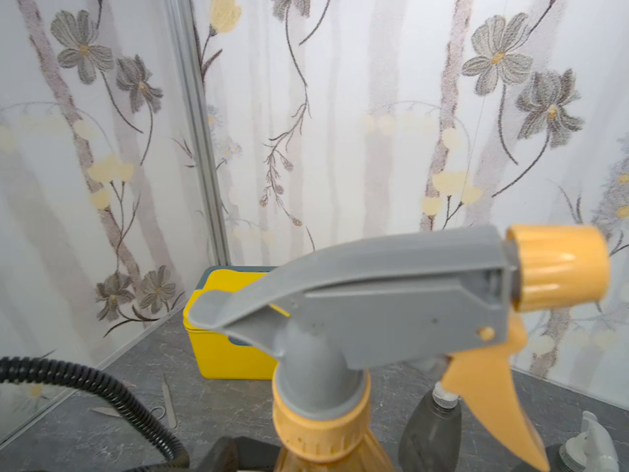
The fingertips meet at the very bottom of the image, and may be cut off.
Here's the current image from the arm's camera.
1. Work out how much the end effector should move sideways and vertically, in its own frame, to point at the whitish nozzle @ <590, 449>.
27.7cm right and 21.6cm down.
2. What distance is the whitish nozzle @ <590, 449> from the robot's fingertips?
38.8cm.
